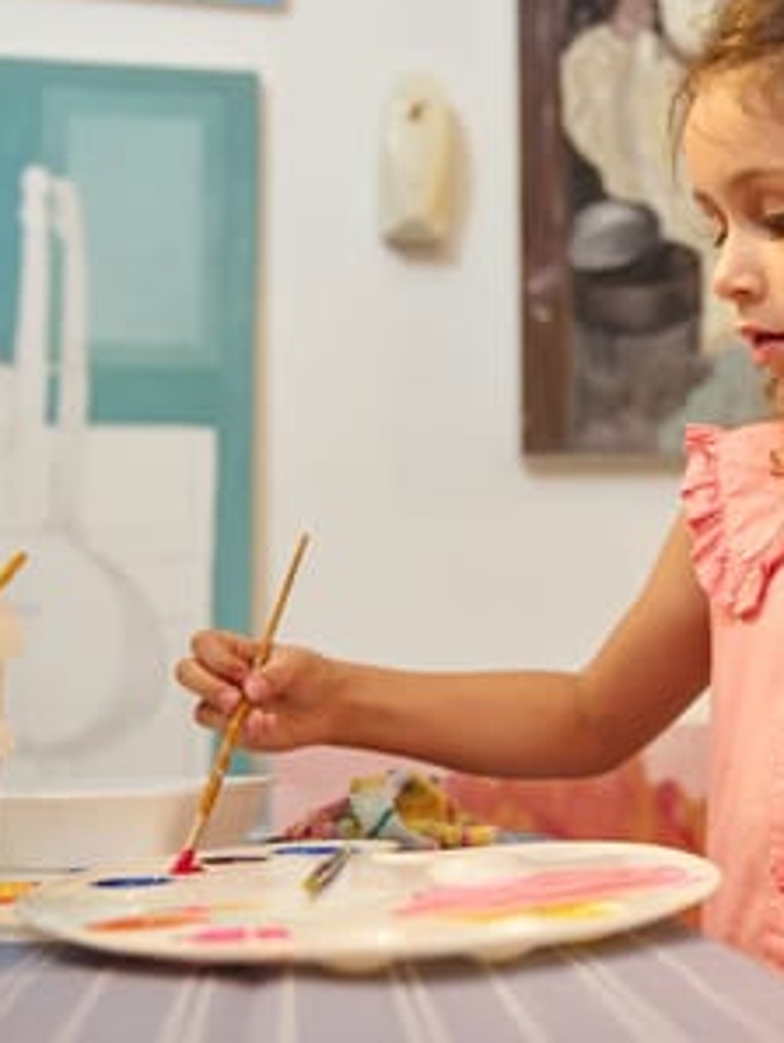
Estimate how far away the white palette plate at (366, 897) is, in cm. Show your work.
Opposite edges: (16, 906), (698, 906)
True span: about 23.5 cm
Span in the image = 698 - 16 = 682 px
Focal length: about 1650 px
Depth = focal length * true span / span in the image = 1650 * 23.5 / 682 = 56.9 cm
